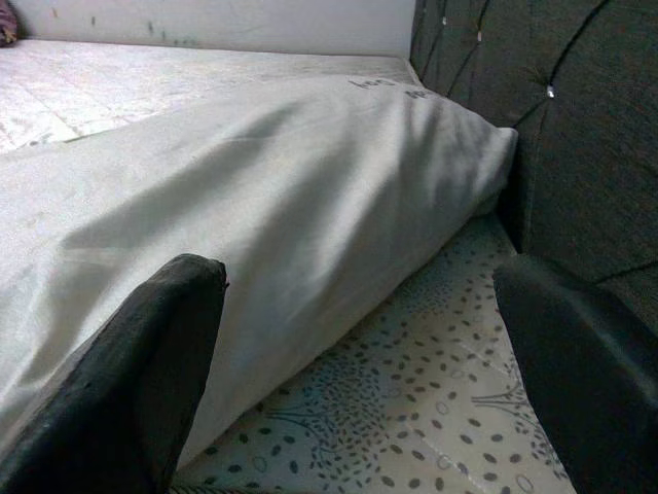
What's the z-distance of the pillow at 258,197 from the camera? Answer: 0.242 m
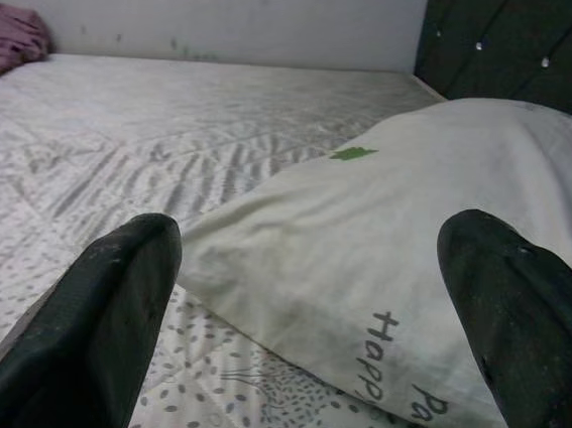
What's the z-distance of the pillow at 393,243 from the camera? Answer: 0.284 m
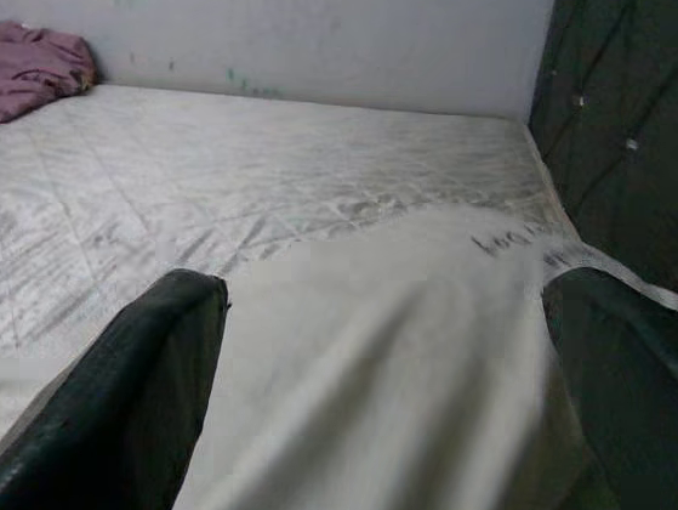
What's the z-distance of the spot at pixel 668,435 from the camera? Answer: 0.066 m
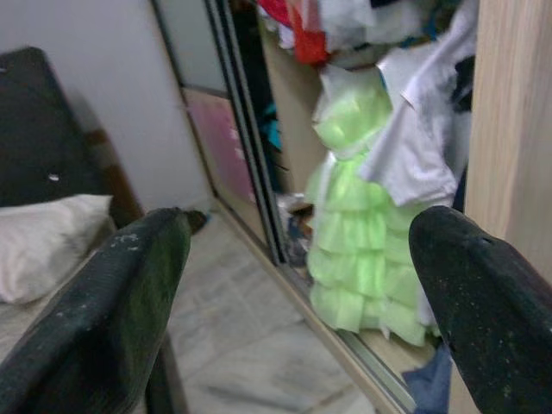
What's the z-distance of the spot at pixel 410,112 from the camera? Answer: 0.514 m
